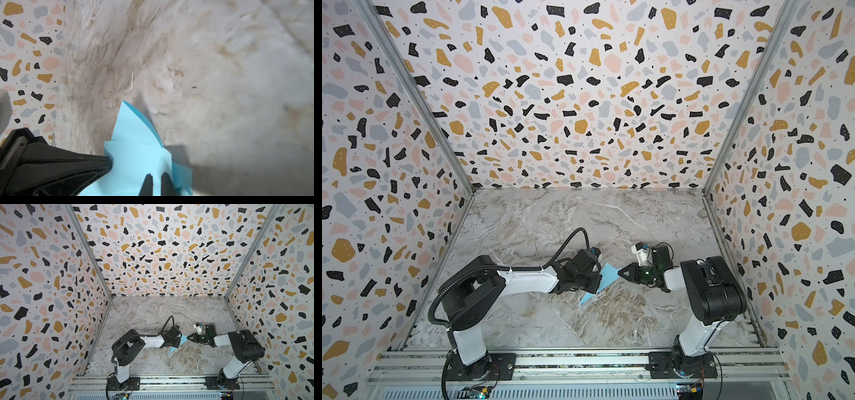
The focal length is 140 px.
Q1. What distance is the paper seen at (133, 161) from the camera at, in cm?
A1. 12.7 centimetres

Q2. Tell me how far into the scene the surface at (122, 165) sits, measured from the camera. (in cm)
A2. 14.1 centimetres

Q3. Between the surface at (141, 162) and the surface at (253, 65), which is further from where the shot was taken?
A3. the surface at (141, 162)

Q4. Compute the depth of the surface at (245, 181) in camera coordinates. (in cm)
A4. 6.1 centimetres

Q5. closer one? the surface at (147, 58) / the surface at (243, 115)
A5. the surface at (243, 115)

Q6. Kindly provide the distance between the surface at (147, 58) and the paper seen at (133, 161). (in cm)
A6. 8.7 centimetres

